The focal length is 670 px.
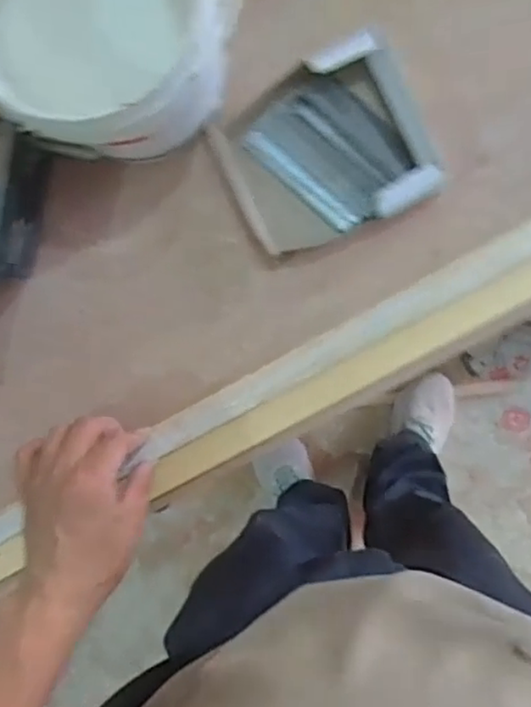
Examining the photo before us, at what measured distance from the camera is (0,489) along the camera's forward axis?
1.820 feet

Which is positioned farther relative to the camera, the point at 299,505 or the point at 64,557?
the point at 299,505

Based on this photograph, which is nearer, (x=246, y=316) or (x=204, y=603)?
(x=246, y=316)

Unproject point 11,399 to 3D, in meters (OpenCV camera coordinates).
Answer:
(-0.209, 0.038, 0.546)

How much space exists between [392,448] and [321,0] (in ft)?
2.635

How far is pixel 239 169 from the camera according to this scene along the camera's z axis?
0.509m

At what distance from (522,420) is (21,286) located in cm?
100.6

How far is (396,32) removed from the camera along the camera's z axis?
50.5cm

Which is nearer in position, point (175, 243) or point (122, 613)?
point (175, 243)

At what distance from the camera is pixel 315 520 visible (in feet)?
3.444

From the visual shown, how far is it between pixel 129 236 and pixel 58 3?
173 millimetres

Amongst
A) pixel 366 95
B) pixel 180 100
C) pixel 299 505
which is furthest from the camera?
pixel 299 505

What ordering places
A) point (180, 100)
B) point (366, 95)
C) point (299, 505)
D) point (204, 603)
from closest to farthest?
1. point (180, 100)
2. point (366, 95)
3. point (204, 603)
4. point (299, 505)

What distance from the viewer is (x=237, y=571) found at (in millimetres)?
648

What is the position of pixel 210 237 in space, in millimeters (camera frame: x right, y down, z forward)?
(-44, -93, 533)

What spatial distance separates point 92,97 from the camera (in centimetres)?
50.2

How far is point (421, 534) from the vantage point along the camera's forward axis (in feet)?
2.658

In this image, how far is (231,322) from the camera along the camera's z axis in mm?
539

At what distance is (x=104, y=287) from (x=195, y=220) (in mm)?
94

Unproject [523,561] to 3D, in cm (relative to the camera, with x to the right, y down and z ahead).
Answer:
(48.5, 39.1, 126.5)

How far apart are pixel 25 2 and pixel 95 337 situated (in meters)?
0.250

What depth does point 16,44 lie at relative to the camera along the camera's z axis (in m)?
0.462

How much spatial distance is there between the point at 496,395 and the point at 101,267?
0.926 metres
